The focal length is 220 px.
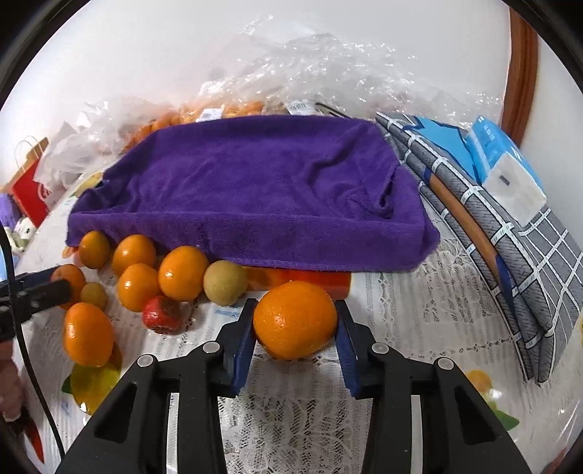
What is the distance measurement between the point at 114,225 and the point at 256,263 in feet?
0.42

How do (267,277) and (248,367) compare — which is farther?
(267,277)

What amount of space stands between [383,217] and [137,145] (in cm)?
33.8

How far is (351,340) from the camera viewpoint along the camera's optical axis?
0.08 m

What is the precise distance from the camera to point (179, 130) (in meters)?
0.27

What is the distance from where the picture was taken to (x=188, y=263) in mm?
124

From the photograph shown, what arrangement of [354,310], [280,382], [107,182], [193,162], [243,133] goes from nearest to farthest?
1. [280,382]
2. [354,310]
3. [107,182]
4. [193,162]
5. [243,133]

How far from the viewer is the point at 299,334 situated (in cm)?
8.8

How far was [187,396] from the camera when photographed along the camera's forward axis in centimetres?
4.9

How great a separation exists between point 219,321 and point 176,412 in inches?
2.54

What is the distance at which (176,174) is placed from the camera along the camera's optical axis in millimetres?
231

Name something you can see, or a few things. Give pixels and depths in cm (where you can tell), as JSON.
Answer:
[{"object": "folded checked cushion", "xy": [510, 237]}, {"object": "red paper carrier bag", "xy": [31, 182]}, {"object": "table", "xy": [419, 291], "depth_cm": 13.6}, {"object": "tissue pack", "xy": [506, 171]}]

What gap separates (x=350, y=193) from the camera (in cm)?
18.9

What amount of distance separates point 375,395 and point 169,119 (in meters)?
0.51

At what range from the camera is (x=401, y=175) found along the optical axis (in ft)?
0.54

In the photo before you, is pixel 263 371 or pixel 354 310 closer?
pixel 263 371

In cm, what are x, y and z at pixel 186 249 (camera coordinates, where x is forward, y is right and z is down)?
(12.9, -6.9, 0.1)

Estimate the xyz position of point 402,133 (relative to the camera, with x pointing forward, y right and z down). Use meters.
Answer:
(0.201, 0.115, -0.124)
